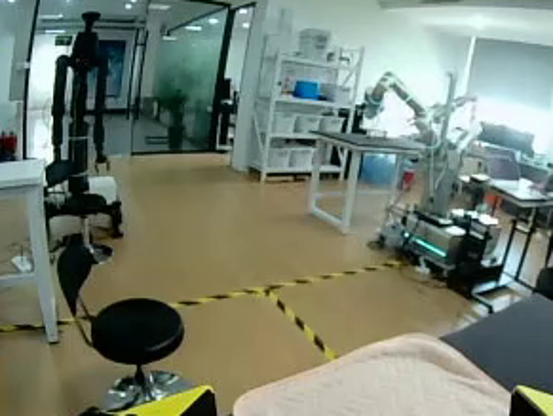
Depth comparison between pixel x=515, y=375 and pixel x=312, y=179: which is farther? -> Pixel x=312, y=179
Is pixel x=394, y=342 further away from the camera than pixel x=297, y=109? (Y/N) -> N
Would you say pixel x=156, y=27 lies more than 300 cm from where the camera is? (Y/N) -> Y
